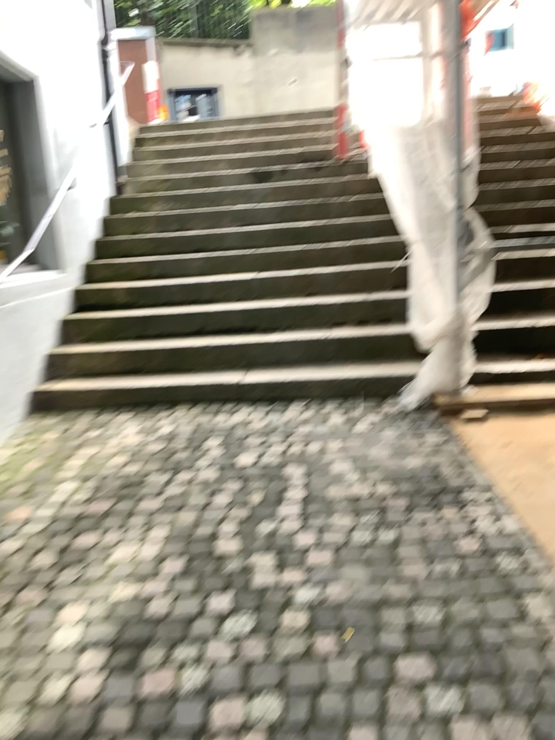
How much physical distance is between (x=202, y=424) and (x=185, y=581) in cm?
123

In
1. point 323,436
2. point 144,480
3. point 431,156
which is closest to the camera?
point 144,480

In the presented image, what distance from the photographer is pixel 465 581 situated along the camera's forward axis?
199cm

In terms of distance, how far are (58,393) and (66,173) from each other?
5.46 feet

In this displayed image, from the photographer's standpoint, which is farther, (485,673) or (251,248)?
(251,248)

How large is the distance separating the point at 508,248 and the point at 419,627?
3.22 m

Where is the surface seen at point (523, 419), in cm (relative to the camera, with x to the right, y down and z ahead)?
(119, 28, 298)

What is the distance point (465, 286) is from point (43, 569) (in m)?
2.47

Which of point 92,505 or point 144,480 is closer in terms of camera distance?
point 92,505

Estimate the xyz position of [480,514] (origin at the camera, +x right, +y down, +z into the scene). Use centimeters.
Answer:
(76, 57, 230)

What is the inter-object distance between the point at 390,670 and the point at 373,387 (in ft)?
6.44

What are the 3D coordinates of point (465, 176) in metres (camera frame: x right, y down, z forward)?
(0.96, -0.94, 3.12)

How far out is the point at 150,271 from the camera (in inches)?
183

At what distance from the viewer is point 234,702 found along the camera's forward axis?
5.37ft

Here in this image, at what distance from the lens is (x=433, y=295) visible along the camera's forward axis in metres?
3.30

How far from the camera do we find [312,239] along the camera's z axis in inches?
193

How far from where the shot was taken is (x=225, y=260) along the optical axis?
476cm

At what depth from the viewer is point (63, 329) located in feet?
13.7

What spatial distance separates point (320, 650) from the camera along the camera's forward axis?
1.77 meters

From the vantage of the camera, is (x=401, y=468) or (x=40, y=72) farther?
(x=40, y=72)

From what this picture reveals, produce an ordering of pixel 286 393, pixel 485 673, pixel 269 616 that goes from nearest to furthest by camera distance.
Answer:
pixel 485 673
pixel 269 616
pixel 286 393

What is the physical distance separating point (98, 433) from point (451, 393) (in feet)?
6.13

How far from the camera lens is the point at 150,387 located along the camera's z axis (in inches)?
145
